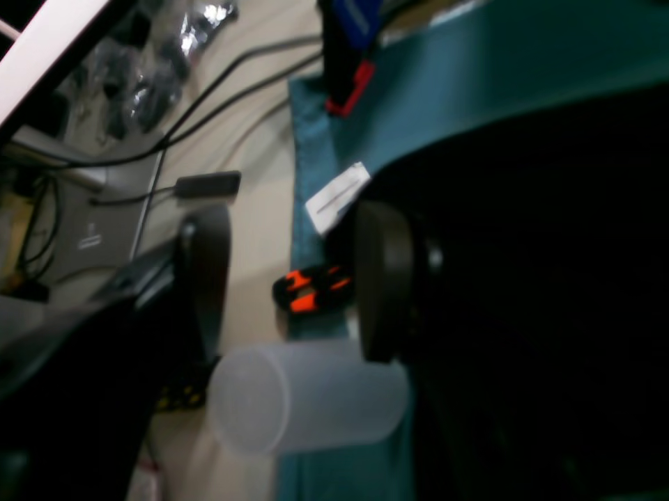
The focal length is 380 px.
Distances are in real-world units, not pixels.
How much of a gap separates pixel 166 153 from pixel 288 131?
22.1 cm

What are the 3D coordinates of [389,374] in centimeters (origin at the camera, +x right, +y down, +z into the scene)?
(3.8, 8.9, 27.4)

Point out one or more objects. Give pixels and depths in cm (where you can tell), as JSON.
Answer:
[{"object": "t-shirt", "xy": [580, 278]}, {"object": "translucent cup", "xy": [308, 397], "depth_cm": 20.2}]

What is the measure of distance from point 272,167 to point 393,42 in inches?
6.77

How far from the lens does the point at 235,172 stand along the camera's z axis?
44.3 centimetres

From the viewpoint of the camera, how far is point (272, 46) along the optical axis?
1.507 ft

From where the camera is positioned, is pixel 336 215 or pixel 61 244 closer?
pixel 336 215

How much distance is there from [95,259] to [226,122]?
11.03 inches

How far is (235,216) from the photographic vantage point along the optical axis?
433 mm

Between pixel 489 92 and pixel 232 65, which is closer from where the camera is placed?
pixel 489 92

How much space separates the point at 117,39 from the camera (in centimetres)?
57.0

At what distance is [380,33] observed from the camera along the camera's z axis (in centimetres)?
37.6

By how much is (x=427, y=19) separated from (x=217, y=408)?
0.367 metres

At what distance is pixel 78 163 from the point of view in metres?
0.498

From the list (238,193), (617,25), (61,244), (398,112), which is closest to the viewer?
(617,25)

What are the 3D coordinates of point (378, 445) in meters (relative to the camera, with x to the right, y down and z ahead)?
(0.033, 0.150, 0.292)

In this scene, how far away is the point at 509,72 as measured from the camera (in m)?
0.306

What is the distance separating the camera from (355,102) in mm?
378
